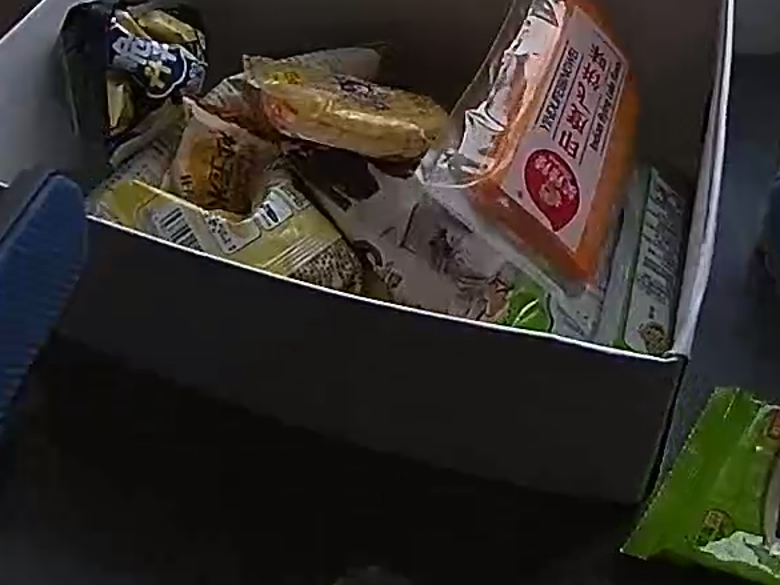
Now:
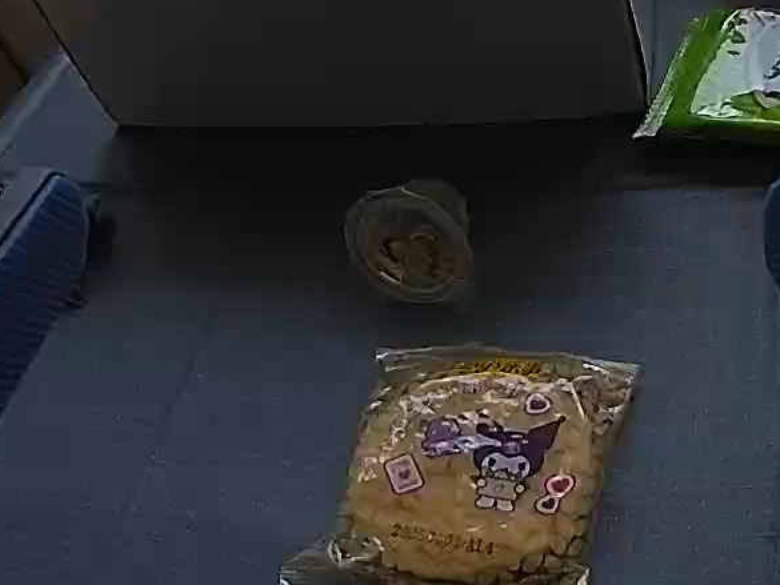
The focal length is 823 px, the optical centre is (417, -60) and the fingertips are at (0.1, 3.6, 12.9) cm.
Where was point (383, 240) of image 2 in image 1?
out of view
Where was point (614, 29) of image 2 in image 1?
[635, 461]
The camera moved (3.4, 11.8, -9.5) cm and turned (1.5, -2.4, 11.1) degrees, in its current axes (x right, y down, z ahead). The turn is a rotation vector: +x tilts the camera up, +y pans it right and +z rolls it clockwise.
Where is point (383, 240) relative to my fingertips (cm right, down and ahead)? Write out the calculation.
Same point in image 1: out of view, so can't triangulate
Depth by eye ≈ 27.9 cm
Right of the camera ≈ -1.2 cm
Down from the camera ≈ 10.7 cm
Offset = (right, down, depth) − fingertips = (-1.2, 10.7, 27.9) − (0.1, 3.6, 12.9) = (-1.3, 7.1, 15.0) cm
Between the fingers? no
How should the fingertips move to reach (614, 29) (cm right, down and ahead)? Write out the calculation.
Same point in image 1: (635, 461)
Lens distortion: too large to triangulate
Depth by eye ≈ 30.1 cm
Right of the camera ≈ 7.4 cm
Down from the camera ≈ 3.4 cm
Offset = (right, down, depth) − fingertips = (7.4, 3.4, 30.1) − (0.1, 3.6, 12.9) = (7.3, -0.2, 17.2) cm
Between the fingers? no
